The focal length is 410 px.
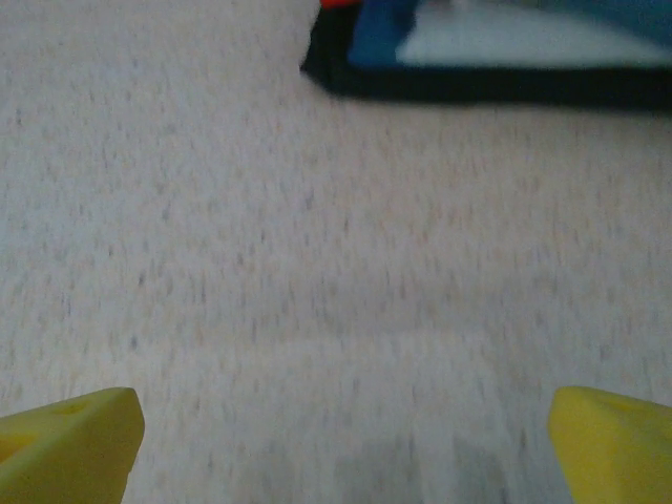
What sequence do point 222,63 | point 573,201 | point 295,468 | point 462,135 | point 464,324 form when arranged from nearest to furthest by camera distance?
point 295,468 → point 464,324 → point 573,201 → point 462,135 → point 222,63

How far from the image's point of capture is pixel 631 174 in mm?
198

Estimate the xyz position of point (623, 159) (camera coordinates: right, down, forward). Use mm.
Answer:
(142, -48, 203)

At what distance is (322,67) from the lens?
231mm

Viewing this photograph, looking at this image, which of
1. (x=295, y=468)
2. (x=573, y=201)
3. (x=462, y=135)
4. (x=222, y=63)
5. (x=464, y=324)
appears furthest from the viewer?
(x=222, y=63)

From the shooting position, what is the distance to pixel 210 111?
0.24 m

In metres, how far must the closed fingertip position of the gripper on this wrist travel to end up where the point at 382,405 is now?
0.07

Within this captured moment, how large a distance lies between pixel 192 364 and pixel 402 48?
17.7 cm

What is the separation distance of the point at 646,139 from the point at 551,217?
7.3 centimetres

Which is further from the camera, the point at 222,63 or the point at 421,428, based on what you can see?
the point at 222,63

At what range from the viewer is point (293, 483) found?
0.485 feet

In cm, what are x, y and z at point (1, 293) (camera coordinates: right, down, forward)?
(-16.3, 1.8, 19.7)

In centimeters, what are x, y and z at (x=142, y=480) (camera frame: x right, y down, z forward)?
(-7.3, 8.4, 15.2)

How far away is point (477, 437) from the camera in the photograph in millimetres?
150

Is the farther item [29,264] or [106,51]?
[106,51]

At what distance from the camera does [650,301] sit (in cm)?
16.8

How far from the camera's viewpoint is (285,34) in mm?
275

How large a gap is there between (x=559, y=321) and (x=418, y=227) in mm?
72

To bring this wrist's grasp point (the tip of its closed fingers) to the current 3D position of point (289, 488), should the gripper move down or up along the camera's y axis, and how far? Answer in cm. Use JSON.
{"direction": "down", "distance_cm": 4.9}

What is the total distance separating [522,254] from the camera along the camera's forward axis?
18.3 centimetres

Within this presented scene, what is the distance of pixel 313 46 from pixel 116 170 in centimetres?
13.4

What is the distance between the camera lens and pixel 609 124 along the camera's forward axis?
213 mm

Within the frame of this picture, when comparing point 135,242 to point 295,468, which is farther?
point 135,242

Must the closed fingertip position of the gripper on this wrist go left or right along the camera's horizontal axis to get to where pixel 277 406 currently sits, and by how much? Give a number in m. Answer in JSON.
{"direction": "left", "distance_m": 0.025}

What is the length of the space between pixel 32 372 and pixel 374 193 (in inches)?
6.85

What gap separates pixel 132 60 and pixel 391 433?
0.925 ft

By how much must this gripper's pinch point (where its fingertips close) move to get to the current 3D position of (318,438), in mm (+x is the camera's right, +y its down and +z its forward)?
(-9, 34, 61)
